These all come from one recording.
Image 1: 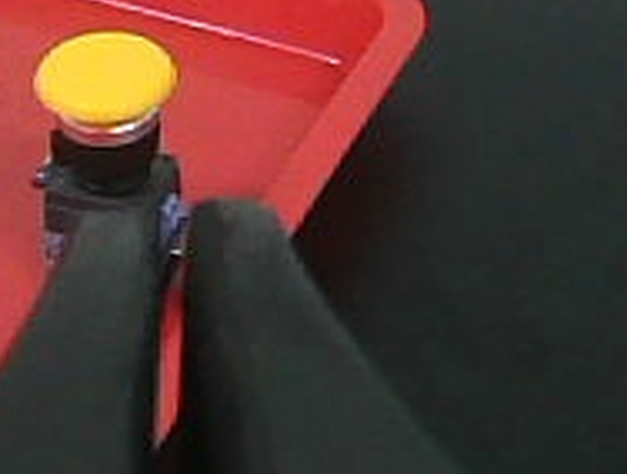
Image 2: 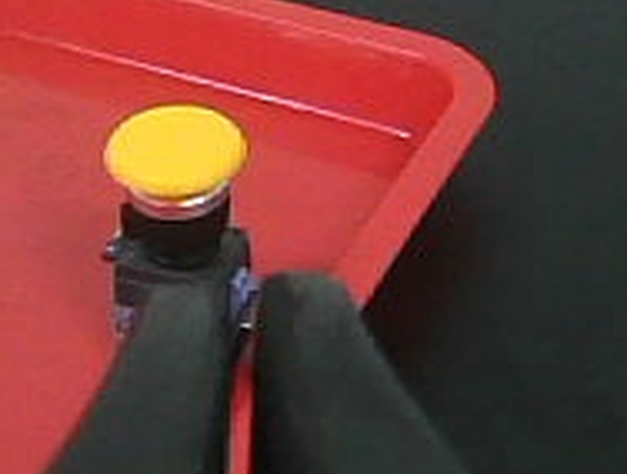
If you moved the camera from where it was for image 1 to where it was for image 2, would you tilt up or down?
Up
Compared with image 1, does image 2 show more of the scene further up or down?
Up
